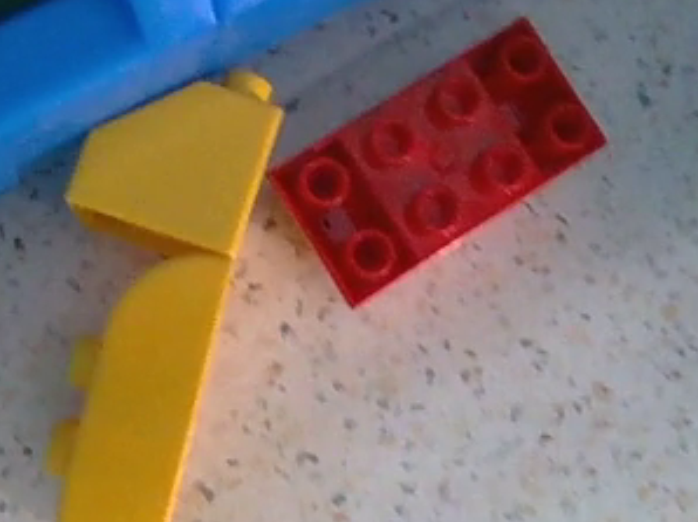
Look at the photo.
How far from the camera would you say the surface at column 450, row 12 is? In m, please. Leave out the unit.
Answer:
0.207
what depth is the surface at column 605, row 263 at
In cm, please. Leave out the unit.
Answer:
20.8
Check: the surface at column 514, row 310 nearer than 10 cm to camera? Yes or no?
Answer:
no
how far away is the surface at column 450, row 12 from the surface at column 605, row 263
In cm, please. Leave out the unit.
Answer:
6.5
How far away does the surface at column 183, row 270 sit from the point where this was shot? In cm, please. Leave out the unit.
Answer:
15.8
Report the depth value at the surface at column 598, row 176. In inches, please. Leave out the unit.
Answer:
8.3
